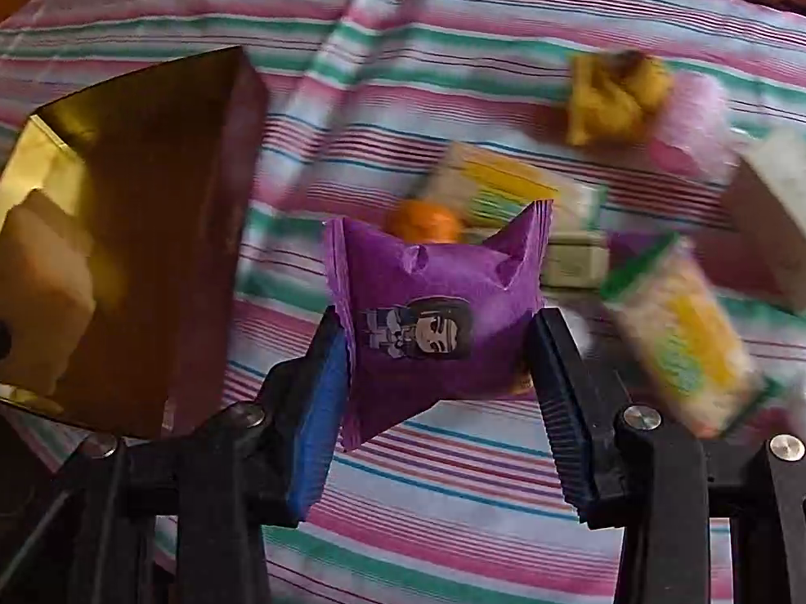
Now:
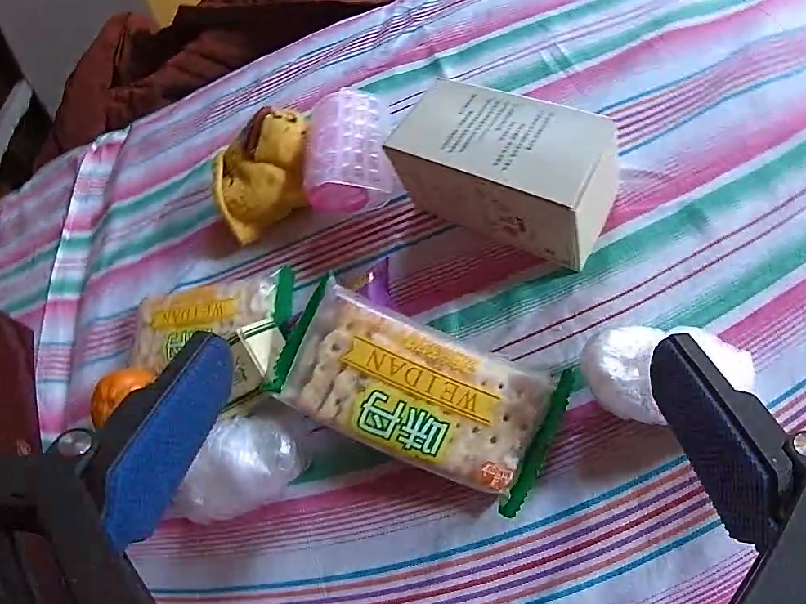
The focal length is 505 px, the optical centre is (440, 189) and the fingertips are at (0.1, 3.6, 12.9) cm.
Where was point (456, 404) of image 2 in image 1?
[713, 369]
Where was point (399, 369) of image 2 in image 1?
[696, 327]
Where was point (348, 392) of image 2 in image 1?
[661, 327]
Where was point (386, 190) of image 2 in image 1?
[709, 176]
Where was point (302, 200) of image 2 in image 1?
[639, 140]
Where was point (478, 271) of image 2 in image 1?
[739, 274]
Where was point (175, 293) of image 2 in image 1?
[485, 150]
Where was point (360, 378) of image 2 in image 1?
[673, 321]
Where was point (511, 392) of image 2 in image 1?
[743, 379]
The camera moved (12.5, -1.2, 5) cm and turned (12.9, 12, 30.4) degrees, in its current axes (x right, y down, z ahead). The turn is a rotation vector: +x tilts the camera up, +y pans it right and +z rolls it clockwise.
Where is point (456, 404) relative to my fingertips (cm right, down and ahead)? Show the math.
Match in image 1: (713, 369)
Lens distortion: too large to triangulate
Depth by eye ≈ 17.1 cm
Right of the camera ≈ 0.6 cm
Down from the camera ≈ 7.8 cm
From the fingertips = (right, down, depth) - fingertips = (0.6, 7.8, 17.1) - (0.1, 3.6, 12.9) = (0.5, 4.2, 4.2) cm
Is that point where the fingertips would close? no
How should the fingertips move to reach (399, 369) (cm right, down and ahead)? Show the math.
Match in image 1: (696, 327)
Lens distortion: too large to triangulate
Depth by eye ≈ 17.6 cm
Right of the camera ≈ -1.5 cm
Down from the camera ≈ 6.6 cm
From the fingertips = (right, down, depth) - fingertips = (-1.5, 6.6, 17.6) - (0.1, 3.6, 12.9) = (-1.6, 3.0, 4.7) cm
Is that point where the fingertips would close? no
